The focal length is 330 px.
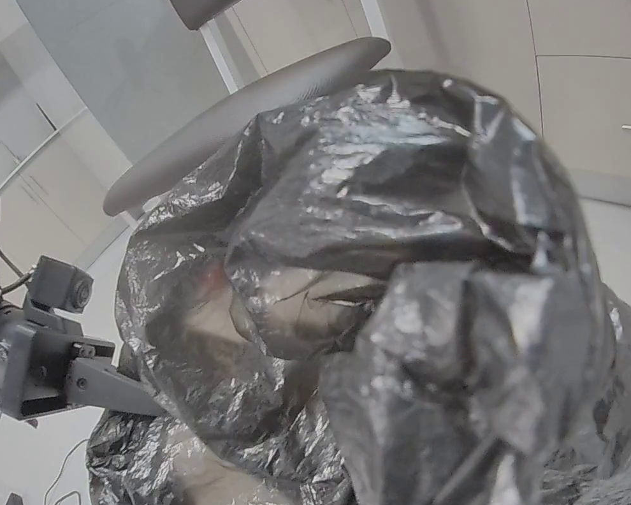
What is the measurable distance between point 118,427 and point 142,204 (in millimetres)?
316

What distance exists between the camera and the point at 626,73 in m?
0.35

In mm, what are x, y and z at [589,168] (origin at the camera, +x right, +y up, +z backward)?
(516, 185, -502)

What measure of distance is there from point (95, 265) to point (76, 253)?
7.03 inches

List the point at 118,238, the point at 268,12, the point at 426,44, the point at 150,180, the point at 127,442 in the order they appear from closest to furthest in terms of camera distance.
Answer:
the point at 127,442
the point at 150,180
the point at 426,44
the point at 268,12
the point at 118,238

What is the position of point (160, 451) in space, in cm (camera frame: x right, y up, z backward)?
(-9.8, -11.3, -16.9)

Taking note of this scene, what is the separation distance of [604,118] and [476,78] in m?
0.25

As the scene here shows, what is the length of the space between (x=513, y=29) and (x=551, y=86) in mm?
119

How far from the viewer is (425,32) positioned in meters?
0.57

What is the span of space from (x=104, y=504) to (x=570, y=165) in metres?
0.81

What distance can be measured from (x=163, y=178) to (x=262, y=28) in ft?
2.38

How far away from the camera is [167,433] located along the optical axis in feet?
0.57

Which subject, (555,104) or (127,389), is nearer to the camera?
(127,389)

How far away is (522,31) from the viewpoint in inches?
17.28

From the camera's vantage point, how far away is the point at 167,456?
0.17 metres

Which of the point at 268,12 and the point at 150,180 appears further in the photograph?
the point at 268,12

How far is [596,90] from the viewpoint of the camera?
40.7cm

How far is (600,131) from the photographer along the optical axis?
1.452 ft

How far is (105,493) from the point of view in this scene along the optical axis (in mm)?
157

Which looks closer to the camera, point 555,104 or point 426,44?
point 555,104

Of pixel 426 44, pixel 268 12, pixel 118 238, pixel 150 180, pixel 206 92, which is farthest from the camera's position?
pixel 118 238

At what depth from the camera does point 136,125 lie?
82.1 cm

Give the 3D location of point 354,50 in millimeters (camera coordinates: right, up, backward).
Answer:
(43, 272, -413)
